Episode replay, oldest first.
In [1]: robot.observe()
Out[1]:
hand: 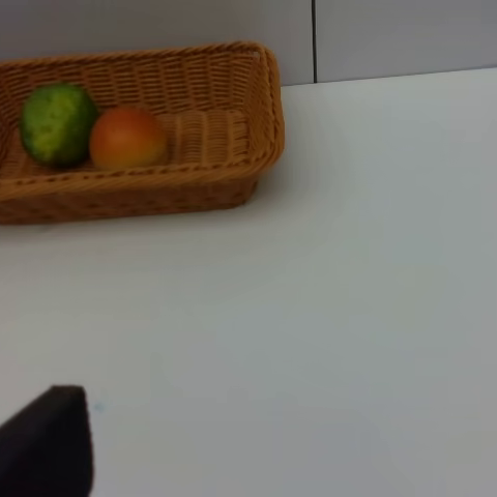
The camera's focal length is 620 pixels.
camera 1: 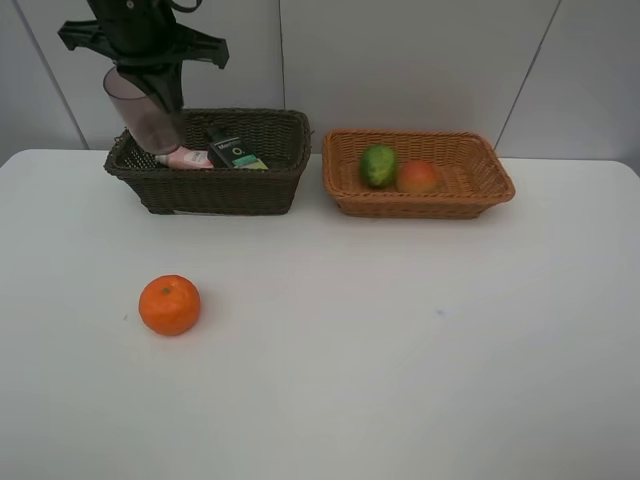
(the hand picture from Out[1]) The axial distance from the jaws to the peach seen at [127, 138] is 40.1 cm.
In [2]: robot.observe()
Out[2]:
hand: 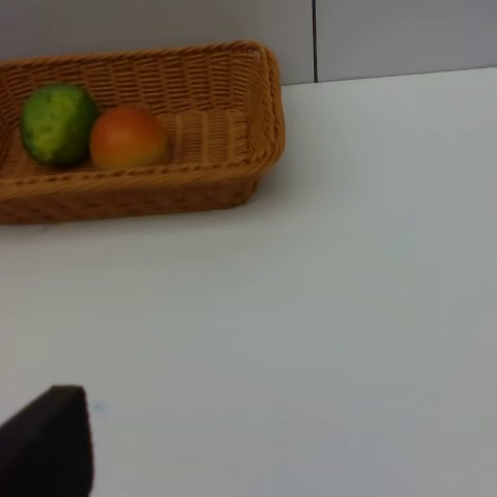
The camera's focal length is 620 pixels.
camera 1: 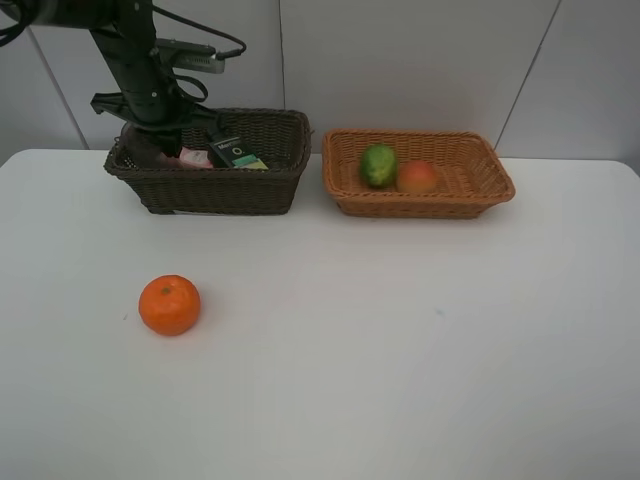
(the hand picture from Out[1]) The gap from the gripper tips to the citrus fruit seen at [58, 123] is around 44.8 cm.
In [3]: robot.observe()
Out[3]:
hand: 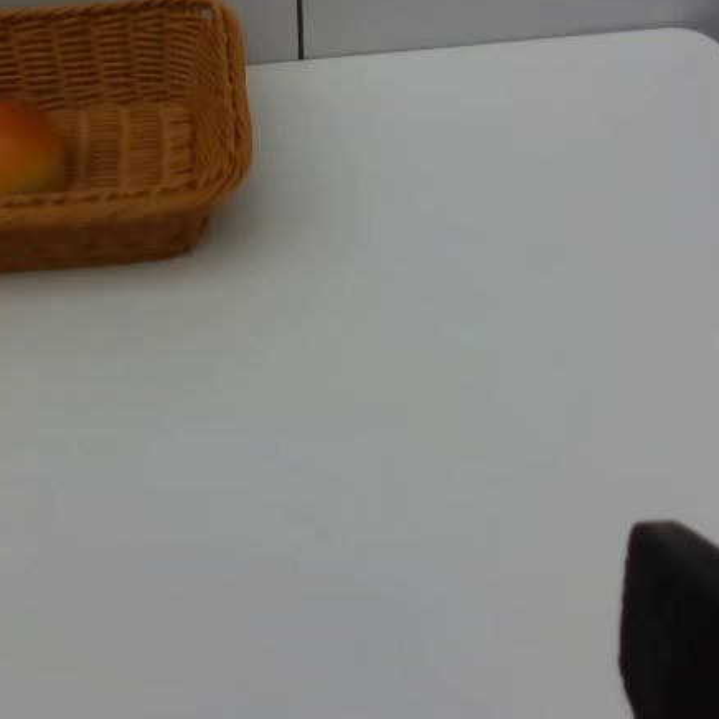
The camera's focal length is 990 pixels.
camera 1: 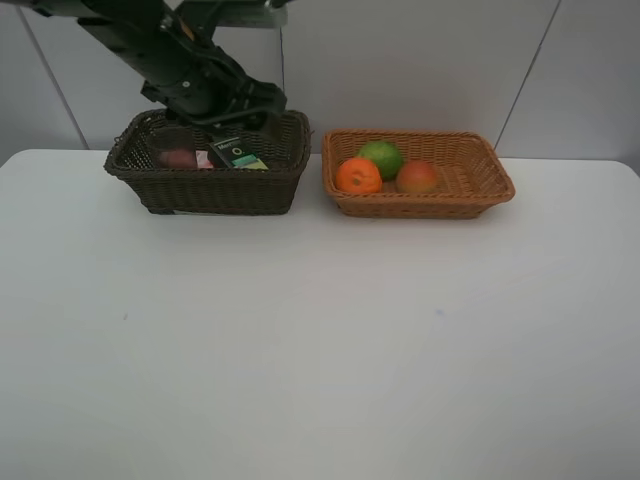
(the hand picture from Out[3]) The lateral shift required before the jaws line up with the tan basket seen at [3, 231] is 11.7 cm left.
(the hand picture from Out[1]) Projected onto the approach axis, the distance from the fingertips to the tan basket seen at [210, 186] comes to 37.1 cm.
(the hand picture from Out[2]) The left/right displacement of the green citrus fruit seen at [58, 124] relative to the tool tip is 18.2 cm left.
